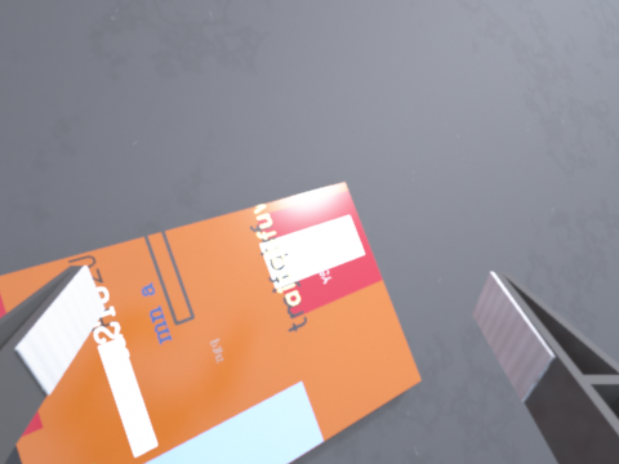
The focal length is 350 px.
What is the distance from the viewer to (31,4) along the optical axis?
190mm

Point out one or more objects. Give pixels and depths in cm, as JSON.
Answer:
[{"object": "book", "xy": [204, 369], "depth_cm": 17.1}]

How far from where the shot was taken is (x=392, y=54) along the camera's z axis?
0.294 meters

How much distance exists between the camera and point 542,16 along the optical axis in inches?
15.77

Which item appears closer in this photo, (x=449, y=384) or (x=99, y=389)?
(x=99, y=389)

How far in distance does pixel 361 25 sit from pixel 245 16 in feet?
0.316

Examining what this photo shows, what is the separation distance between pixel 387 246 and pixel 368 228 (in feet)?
0.063

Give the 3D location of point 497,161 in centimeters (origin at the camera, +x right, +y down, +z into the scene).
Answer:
(16.3, -6.0, 31.5)

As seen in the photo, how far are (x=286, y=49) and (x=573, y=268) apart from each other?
1.014 feet

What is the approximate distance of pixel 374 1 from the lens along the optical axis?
0.983ft

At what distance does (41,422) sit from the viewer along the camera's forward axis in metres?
0.140

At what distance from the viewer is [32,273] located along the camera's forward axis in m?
0.152

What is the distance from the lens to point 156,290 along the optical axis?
0.171 meters

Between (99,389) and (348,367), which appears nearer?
(99,389)

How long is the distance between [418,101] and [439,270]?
13.8 centimetres

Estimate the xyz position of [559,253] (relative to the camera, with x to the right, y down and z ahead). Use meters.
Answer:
(0.223, 0.020, 0.320)

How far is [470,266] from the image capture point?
27.3 cm
